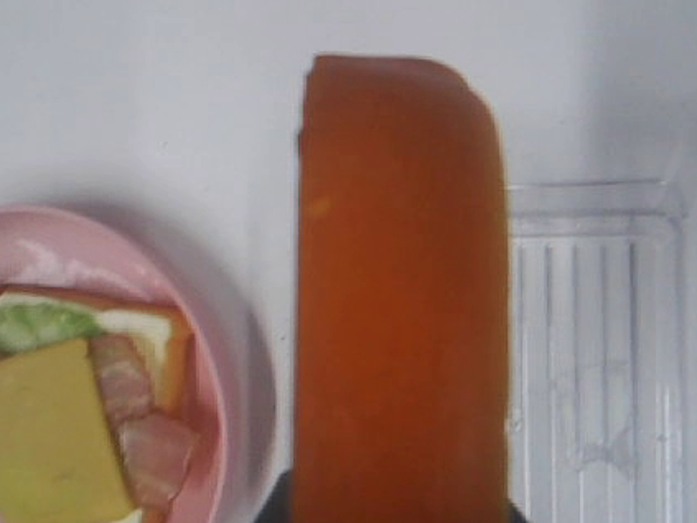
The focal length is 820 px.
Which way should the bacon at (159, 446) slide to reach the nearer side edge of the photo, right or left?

Left.

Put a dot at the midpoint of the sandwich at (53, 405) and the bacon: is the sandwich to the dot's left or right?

Left.

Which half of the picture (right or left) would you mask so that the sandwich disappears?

Left.

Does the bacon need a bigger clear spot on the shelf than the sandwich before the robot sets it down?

No.

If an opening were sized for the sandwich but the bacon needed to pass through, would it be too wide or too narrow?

Too wide.

